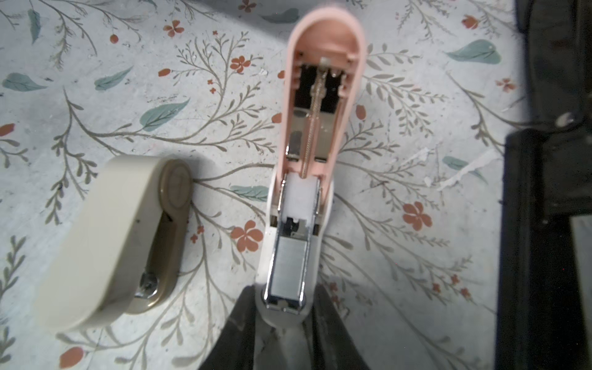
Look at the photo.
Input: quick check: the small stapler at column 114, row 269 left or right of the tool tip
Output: I'm going with left.
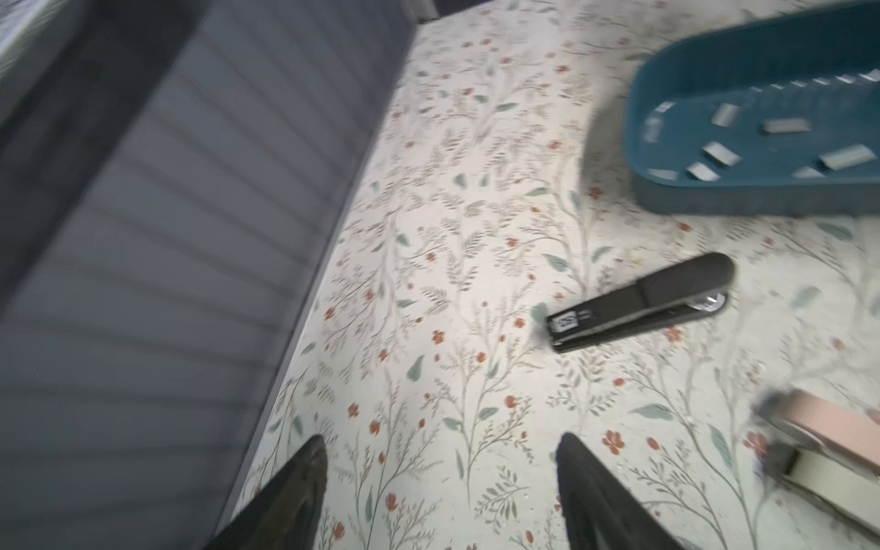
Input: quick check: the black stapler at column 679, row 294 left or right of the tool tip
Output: I'm going with right.
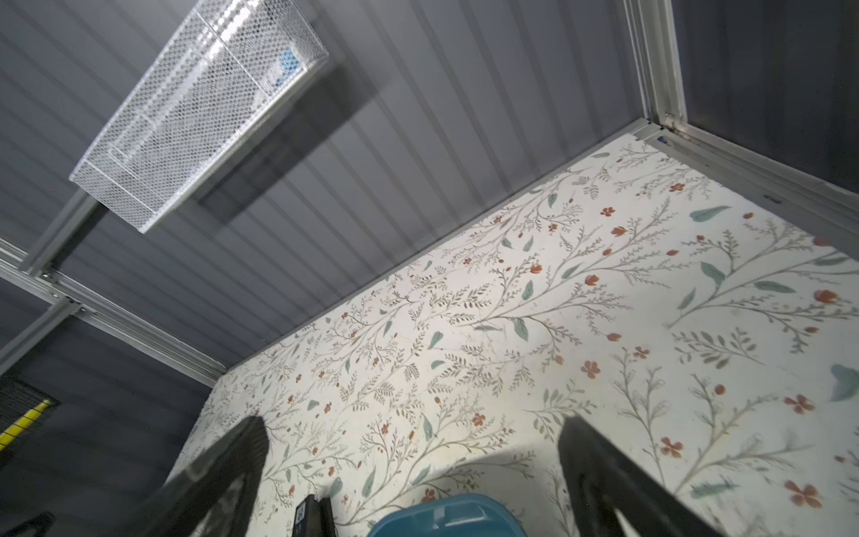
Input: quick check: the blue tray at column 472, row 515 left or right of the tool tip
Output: I'm going with right.
